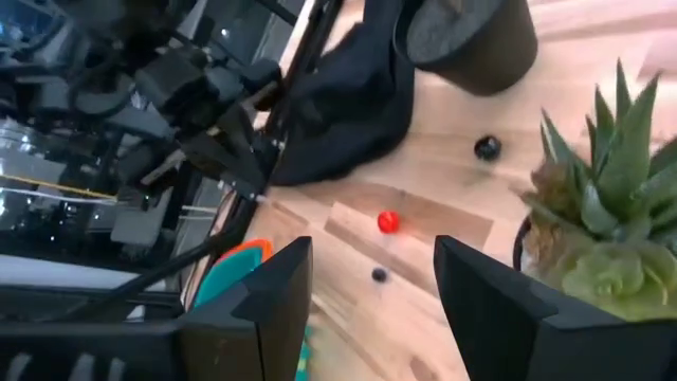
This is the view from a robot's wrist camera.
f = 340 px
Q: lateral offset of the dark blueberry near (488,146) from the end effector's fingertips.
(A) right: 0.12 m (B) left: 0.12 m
A
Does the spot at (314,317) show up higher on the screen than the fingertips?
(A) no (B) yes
A
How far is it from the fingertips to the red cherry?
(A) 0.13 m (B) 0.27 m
B
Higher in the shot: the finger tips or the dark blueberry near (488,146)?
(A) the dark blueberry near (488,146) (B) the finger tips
A
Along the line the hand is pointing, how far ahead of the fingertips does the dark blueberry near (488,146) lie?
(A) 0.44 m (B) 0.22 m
B
